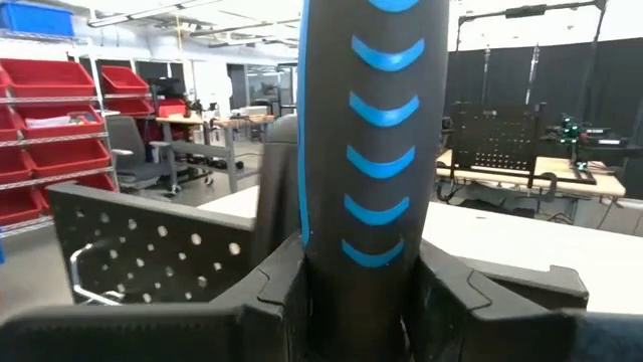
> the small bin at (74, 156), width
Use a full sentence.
Measured across, the small bin at (74, 156) comes to 0.27 m.
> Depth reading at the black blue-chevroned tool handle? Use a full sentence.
The z-distance from the camera to the black blue-chevroned tool handle is 0.06 m.
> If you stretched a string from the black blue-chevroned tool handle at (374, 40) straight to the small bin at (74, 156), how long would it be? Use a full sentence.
A straight line from the black blue-chevroned tool handle at (374, 40) to the small bin at (74, 156) would be 3.52 m long.
